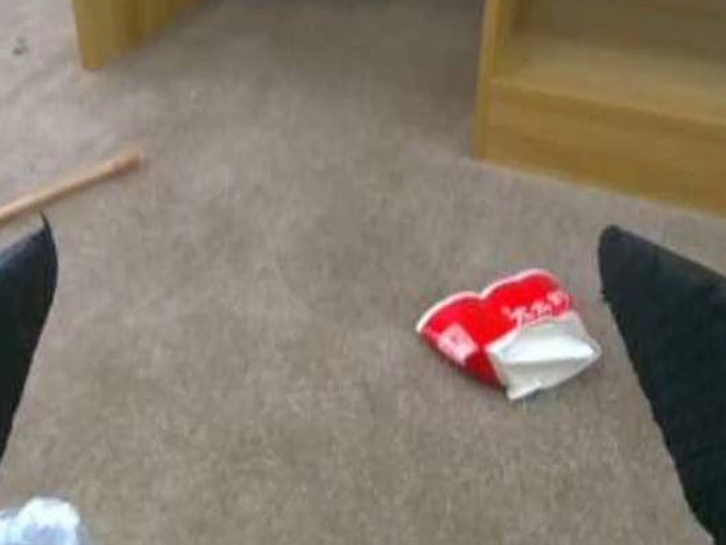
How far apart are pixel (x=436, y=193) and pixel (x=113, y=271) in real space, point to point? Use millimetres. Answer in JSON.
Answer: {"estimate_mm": 409}
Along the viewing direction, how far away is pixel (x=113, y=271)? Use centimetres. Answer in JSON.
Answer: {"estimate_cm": 74.9}
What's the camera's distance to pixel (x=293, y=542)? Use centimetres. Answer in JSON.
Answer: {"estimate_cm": 52.9}
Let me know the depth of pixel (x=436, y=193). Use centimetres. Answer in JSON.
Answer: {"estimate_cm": 87.3}
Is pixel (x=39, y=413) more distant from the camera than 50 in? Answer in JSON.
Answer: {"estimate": false}
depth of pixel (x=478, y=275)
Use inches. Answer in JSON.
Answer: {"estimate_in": 30.1}
